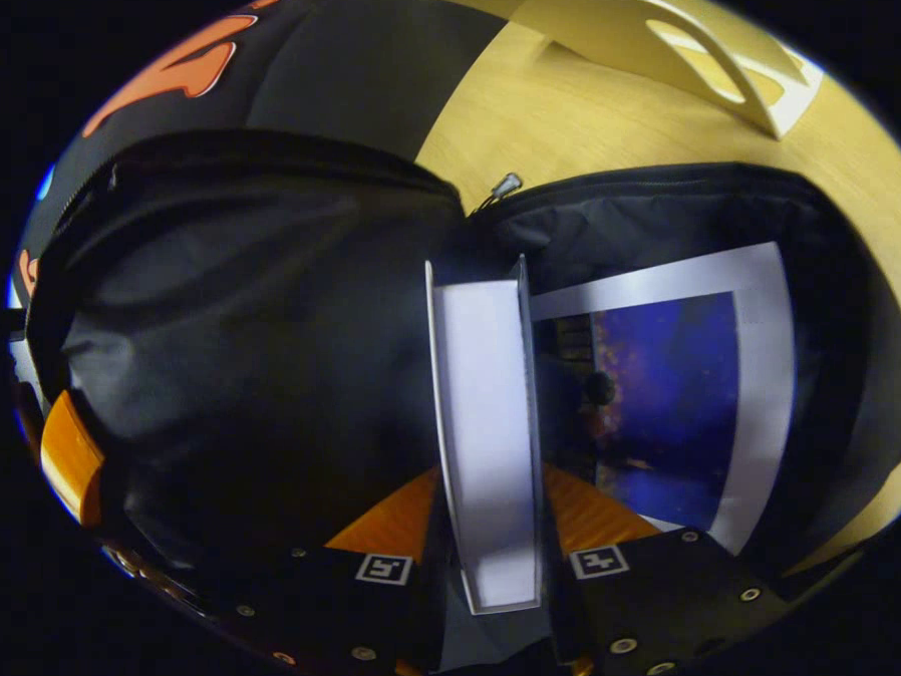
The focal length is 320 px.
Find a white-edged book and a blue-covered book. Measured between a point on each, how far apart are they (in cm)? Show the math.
White-edged book: pixel (485, 420), depth ≈ 11.2 cm
Blue-covered book: pixel (688, 390), depth ≈ 12.1 cm
Difference across the image ≈ 9.2 cm
Depth difference = 12.1 − 11.2 = 0.9 cm
Total distance = √(difference across the image² + depth difference²) = √(9.2² + 0.9²) = 9.2 cm
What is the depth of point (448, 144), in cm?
38.5
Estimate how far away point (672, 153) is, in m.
0.14
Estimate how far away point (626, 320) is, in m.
0.15
